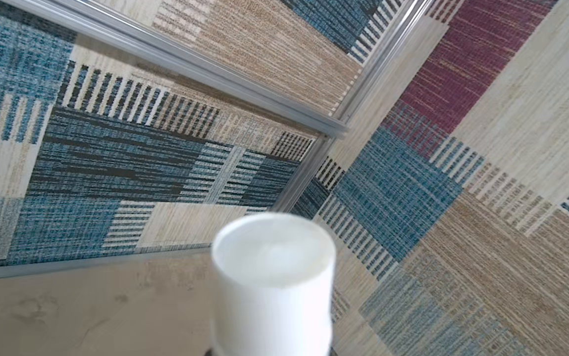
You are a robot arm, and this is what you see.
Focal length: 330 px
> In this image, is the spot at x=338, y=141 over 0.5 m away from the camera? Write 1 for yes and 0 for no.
1
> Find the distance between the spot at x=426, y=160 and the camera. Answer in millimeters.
690 mm
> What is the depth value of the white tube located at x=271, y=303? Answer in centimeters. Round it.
6 cm
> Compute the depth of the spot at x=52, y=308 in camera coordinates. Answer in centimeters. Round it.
47 cm
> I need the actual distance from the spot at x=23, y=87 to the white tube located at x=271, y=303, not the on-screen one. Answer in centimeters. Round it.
46 cm
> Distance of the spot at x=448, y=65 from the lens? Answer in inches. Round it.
27 in
